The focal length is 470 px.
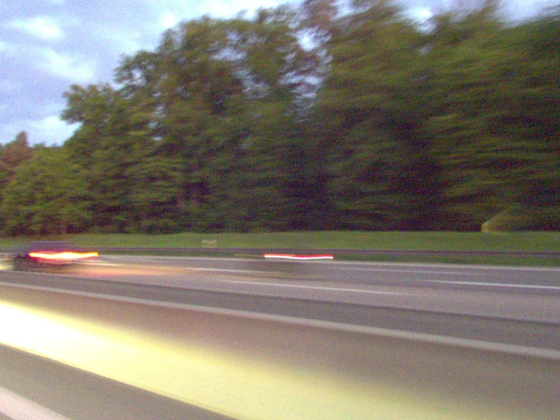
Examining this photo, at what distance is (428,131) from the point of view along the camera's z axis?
125ft

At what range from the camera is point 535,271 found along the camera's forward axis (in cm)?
1962

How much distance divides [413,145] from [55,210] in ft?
148

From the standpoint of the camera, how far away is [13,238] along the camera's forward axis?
7208 cm

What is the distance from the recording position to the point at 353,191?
40.8 m

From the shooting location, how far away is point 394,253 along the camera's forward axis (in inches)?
1070

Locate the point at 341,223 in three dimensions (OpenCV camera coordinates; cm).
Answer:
(537, 114, 4282)

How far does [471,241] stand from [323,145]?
21094mm

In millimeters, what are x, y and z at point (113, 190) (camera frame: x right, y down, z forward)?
(-24796, -2792, 68443)

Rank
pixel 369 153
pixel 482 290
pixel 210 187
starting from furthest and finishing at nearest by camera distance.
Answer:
pixel 210 187 > pixel 369 153 > pixel 482 290

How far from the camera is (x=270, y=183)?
5516cm

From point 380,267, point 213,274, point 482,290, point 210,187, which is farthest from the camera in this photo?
point 210,187

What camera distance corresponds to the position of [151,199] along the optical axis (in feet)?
198

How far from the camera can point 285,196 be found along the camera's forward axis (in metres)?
51.3

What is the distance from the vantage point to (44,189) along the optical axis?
62629 millimetres

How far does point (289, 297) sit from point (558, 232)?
23.1 m

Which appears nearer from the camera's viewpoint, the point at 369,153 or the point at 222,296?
the point at 222,296

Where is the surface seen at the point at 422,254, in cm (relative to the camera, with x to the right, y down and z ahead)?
(762, 234, 2625)

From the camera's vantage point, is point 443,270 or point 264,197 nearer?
point 443,270

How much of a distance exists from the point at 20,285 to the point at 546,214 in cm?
3594

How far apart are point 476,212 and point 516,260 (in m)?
10.1

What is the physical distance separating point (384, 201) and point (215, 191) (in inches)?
970
